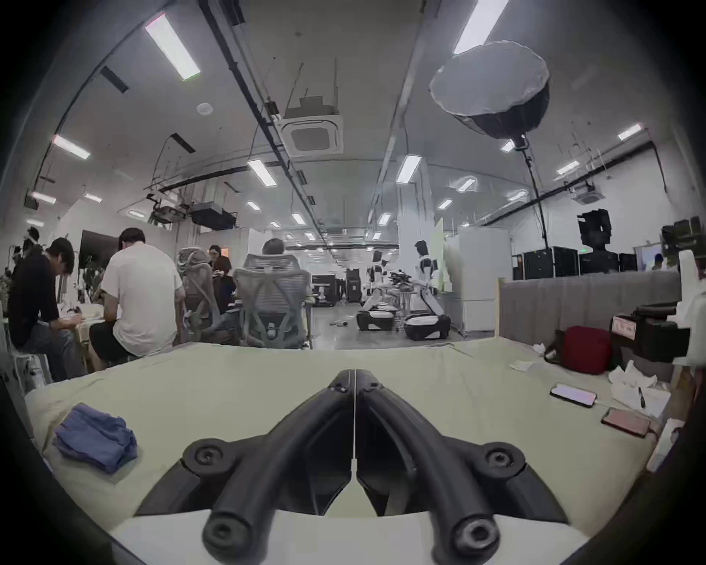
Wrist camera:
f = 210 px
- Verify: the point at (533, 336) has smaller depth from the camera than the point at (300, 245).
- yes
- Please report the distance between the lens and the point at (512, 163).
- around 4.69 m
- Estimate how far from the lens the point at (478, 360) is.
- around 0.77 m
